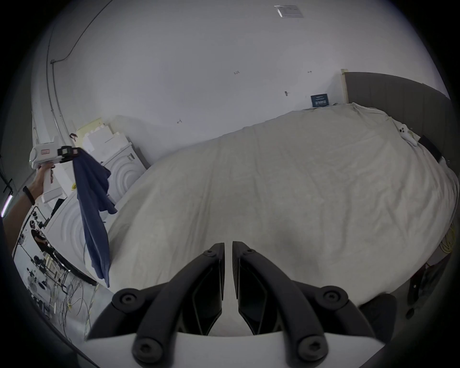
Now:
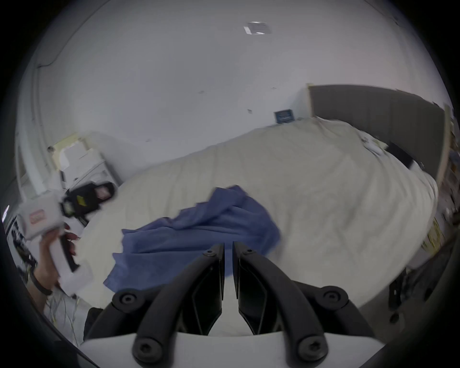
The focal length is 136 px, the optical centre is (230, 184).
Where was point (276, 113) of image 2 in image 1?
[312, 97]
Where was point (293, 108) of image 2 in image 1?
[328, 93]
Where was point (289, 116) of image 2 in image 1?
[324, 101]
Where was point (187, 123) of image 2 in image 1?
[221, 104]
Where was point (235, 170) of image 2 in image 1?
[282, 149]
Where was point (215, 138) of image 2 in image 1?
[250, 119]
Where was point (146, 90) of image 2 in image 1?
[175, 71]
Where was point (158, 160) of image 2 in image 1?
[190, 141]
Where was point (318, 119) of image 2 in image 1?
[355, 105]
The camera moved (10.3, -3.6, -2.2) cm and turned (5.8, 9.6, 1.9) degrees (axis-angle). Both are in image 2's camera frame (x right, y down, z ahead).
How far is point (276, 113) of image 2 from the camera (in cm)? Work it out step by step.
In image 1: (312, 97)
Lens distortion: too large to triangulate
Depth ≈ 109.2 cm
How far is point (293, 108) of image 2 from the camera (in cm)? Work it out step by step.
In image 1: (328, 93)
Lens distortion: too large to triangulate
Depth ≈ 106.3 cm
